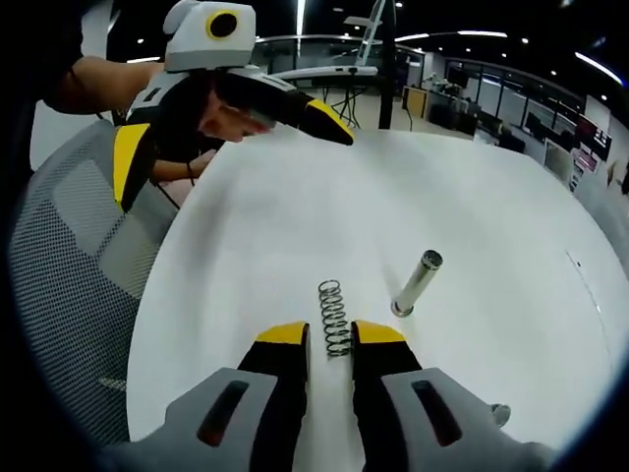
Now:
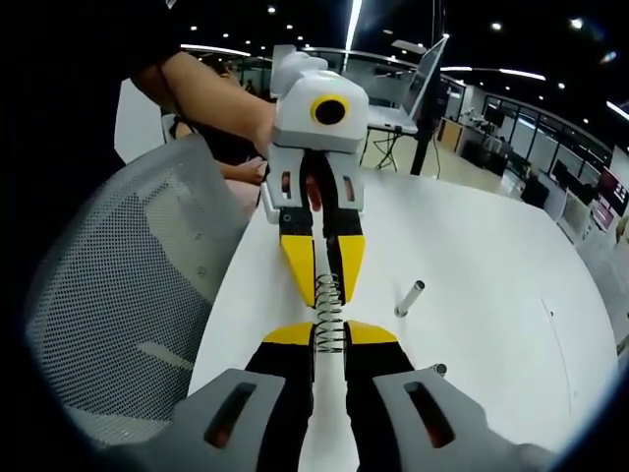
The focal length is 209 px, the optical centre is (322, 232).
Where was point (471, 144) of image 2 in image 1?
[437, 107]
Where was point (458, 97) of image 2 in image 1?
[418, 66]
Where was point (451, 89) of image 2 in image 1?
[410, 59]
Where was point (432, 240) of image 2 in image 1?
[426, 195]
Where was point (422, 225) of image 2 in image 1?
[407, 179]
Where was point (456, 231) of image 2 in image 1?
[452, 182]
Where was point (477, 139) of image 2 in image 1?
[443, 102]
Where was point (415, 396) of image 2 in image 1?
on the gripper
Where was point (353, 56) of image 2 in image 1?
[305, 40]
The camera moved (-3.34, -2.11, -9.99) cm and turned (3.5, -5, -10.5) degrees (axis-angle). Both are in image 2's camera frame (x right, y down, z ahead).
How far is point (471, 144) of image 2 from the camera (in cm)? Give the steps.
Match in image 1: (437, 107)
Lens distortion: too large to triangulate
Depth by eye ≈ 366.0 cm
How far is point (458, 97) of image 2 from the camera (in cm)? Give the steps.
Match in image 1: (418, 66)
Lens distortion: too large to triangulate
Depth by eye ≈ 404.4 cm
